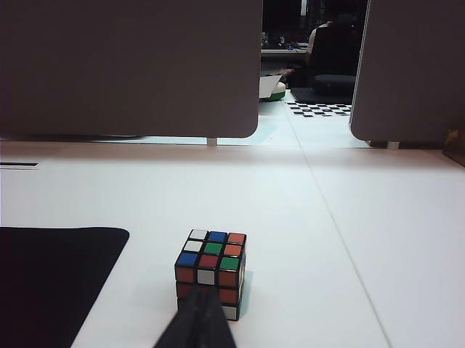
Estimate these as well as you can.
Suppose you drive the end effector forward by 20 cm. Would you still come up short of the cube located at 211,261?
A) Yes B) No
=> B
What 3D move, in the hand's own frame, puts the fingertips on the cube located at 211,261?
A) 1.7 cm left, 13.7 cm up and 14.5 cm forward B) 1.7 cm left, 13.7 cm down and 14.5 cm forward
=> B
